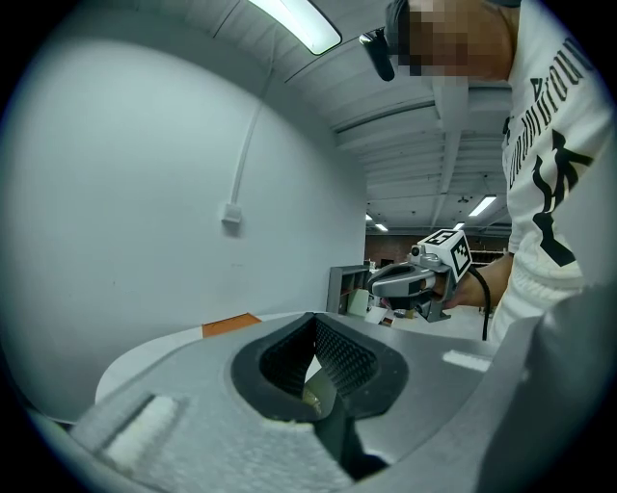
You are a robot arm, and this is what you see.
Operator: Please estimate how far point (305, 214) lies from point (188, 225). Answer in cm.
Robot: Around 81.3 centimetres, point to point.
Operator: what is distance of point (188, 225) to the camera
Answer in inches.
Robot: It's roughly 21.9 inches from the lens.
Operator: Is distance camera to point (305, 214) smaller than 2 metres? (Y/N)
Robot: Y.
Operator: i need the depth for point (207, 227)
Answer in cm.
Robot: It's roughly 62.6 centimetres from the lens.
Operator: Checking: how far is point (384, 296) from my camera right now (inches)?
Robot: Somewhere near 7.8 inches.
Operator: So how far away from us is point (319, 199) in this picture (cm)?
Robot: 129.8 centimetres from the camera.
